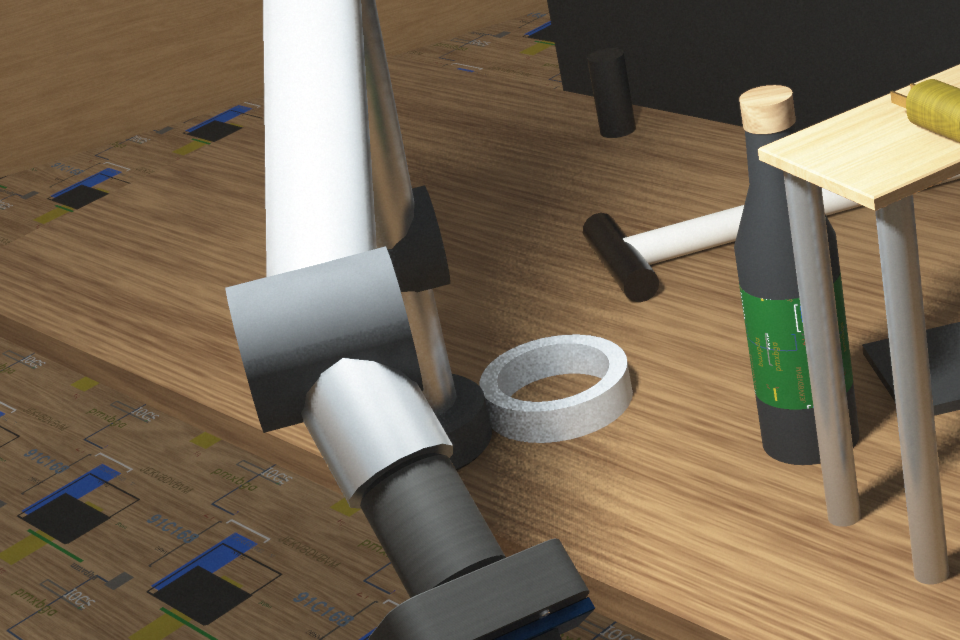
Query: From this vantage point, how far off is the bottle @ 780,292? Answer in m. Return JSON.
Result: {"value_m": 1.136}
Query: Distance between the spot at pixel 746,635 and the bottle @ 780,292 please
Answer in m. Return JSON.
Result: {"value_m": 0.205}
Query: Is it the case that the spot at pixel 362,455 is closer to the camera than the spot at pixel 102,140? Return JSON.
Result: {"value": true}
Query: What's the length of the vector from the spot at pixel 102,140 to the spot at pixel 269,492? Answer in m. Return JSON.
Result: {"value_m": 1.655}
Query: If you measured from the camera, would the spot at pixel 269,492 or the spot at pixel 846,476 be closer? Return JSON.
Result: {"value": "spot at pixel 846,476"}
